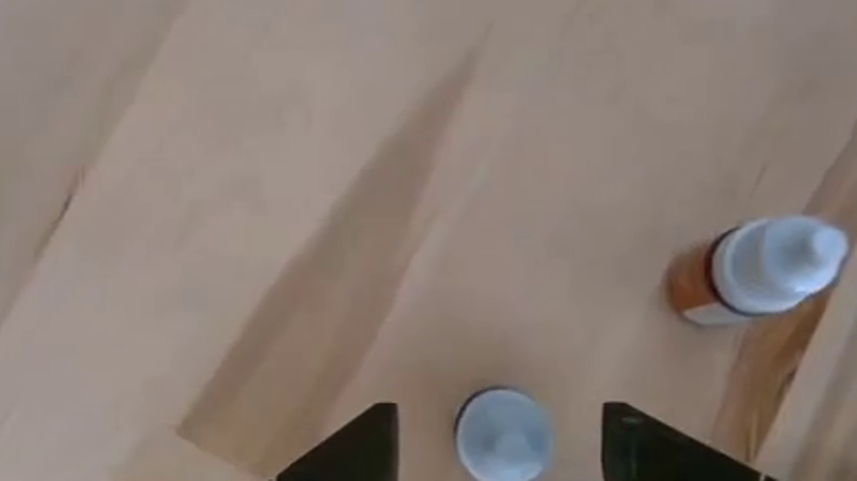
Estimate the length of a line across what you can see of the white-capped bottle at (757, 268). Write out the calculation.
Physical size ~ 1.8 cm
Opposite edges: (746, 224), (769, 314)
Apparent size = sqrt((769 - 746)**2 + (314 - 224)**2) = 93 px
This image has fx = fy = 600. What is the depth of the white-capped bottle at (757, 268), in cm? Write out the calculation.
Distance from the camera = focal length * physical size / apparent size = 600 * 1.8 / 93 = 11.6 cm
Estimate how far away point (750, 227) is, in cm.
11.5
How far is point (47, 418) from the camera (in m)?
0.142
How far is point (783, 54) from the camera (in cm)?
15.1
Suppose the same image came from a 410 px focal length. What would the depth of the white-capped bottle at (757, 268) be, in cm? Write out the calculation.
Distance from the camera = focal length * physical size / apparent size = 410 * 1.8 / 93 = 7.9 cm
